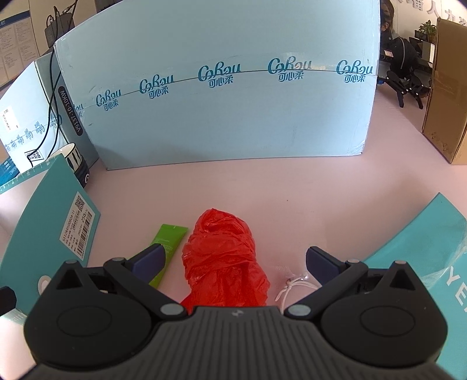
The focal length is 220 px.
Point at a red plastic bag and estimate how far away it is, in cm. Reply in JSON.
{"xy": [222, 271], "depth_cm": 14.5}
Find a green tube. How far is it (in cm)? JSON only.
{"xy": [169, 235], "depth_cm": 23.0}
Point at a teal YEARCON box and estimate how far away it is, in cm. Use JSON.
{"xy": [49, 218], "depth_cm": 16.6}
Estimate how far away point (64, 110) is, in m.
0.292
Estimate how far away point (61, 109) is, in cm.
28.3
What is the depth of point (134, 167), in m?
0.349
